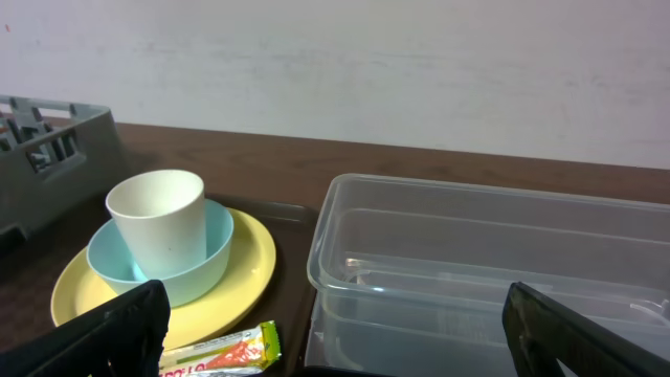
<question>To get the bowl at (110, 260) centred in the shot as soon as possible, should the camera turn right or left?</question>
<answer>left</answer>
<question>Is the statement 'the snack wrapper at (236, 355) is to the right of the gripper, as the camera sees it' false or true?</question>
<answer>false</answer>
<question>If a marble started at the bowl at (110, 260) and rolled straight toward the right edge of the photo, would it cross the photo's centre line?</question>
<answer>yes</answer>
